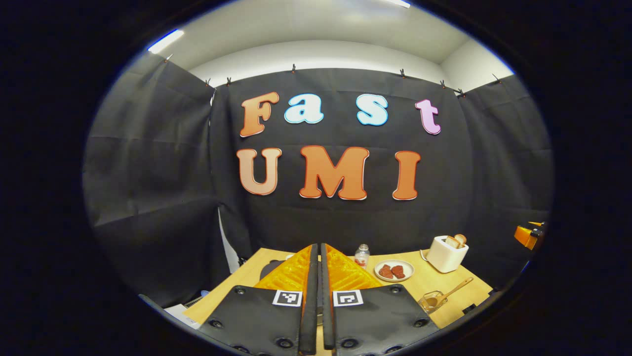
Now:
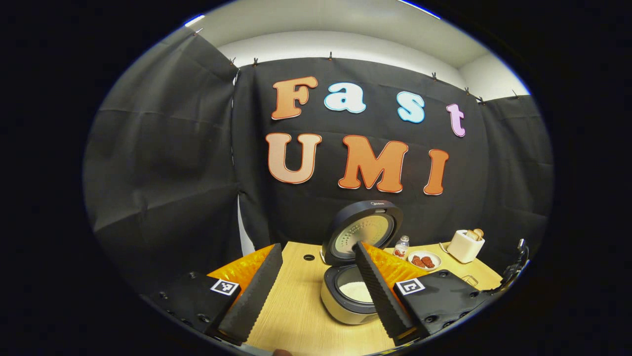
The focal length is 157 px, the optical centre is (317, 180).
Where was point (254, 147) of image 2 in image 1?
[230, 162]
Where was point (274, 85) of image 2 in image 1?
[242, 103]
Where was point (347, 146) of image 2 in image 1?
[305, 157]
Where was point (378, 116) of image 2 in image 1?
[337, 123]
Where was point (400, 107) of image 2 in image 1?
[359, 111]
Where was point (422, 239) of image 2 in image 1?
[397, 246]
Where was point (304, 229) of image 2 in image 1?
[276, 236]
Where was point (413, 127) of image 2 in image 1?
[374, 131]
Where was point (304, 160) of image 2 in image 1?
[268, 173]
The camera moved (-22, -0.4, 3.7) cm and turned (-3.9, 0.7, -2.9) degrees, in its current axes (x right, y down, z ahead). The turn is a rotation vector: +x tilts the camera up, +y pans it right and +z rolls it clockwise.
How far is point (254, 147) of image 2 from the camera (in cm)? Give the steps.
Match in image 1: (230, 162)
Lens distortion: too large to triangulate
Depth by eye ≈ 89.3 cm
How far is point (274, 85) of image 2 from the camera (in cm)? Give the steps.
Match in image 1: (242, 103)
Lens distortion: too large to triangulate
Depth by eye ≈ 77.5 cm
